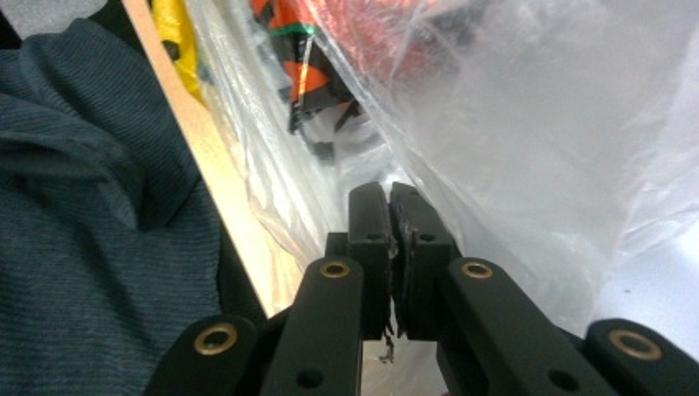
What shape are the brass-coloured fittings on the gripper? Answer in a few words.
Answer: Round, like rings
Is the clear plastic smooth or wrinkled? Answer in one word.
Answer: Wrinkled
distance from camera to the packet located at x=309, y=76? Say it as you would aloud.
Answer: thirteen centimetres
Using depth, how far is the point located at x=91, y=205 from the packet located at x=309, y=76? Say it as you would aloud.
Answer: seventeen centimetres
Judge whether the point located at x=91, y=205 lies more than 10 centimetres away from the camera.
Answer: yes
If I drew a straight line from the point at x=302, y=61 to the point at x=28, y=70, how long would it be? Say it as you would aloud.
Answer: twenty-three centimetres
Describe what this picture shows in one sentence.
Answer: A black gripper reaches towards clear plastic with orange, black and yellow items near it, beside a pale wooden edge and some dark blue-grey fabric.
